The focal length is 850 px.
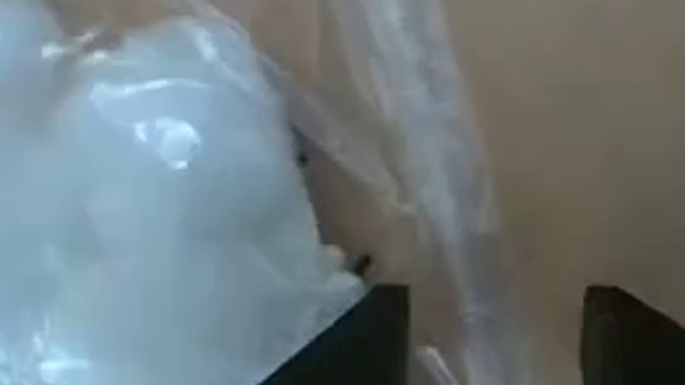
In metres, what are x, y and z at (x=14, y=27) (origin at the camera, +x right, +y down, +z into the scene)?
(-0.048, -0.025, 0.130)

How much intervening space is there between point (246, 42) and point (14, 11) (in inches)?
1.50

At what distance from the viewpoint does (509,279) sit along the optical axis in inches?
4.35

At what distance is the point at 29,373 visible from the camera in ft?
0.456

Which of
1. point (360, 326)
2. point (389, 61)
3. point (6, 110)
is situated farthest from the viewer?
point (6, 110)

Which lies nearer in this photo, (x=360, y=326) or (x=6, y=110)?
(x=360, y=326)

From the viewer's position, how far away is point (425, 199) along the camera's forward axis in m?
0.113

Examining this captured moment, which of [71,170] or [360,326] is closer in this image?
[360,326]

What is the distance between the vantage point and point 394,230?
11.6cm

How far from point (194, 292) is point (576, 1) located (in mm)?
66

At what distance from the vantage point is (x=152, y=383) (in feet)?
0.422

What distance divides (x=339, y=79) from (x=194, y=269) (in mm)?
34

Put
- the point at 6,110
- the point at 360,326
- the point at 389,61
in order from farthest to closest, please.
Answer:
the point at 6,110
the point at 389,61
the point at 360,326

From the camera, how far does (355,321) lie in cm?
9.3

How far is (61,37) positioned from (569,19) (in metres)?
0.074

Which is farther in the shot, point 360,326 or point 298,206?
point 298,206

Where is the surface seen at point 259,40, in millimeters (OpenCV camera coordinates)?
(-11, -21, 118)

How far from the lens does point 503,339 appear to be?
11.3 centimetres

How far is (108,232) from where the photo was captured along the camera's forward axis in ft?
0.418

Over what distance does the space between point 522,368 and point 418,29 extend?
1.85 inches

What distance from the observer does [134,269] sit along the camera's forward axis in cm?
12.6

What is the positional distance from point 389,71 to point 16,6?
0.193ft

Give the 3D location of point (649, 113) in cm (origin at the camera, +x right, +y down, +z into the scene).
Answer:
(3.7, -1.0, 9.8)
